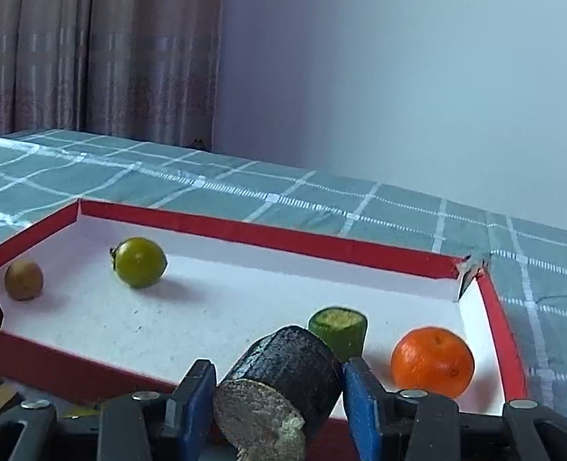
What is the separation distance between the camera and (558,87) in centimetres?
92.2

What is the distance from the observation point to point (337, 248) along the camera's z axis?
371 mm

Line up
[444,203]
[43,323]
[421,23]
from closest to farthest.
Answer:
[43,323]
[444,203]
[421,23]

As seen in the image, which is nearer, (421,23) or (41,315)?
(41,315)

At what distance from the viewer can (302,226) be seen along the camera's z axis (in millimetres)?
485

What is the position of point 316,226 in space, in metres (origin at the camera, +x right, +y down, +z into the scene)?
(0.032, -0.004, 0.489)

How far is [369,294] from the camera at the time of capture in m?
0.358

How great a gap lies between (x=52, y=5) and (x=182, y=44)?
0.462 metres

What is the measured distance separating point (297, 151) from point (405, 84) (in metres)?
0.350

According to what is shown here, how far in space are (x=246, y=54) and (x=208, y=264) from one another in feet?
3.625

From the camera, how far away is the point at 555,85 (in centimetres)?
92.5

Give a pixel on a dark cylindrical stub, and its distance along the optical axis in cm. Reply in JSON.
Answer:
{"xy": [281, 395], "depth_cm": 12.2}

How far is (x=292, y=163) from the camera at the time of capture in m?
1.345

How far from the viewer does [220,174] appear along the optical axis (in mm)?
635

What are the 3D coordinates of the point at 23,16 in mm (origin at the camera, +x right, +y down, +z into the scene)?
(-535, -449, 882)

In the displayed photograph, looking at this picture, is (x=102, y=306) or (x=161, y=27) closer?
(x=102, y=306)

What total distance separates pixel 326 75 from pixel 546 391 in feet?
3.540

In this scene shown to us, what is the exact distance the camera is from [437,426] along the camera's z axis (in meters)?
0.080
